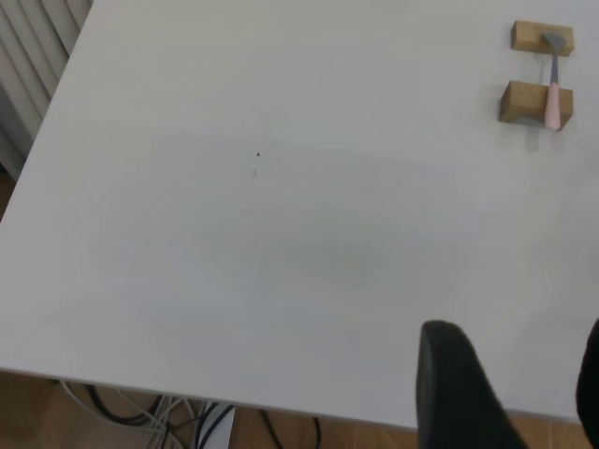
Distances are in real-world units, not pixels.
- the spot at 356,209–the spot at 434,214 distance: 3 inches.
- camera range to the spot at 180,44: 24 inches.
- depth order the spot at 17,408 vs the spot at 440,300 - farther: The spot at 17,408.
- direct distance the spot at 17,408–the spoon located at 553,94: 51 inches.
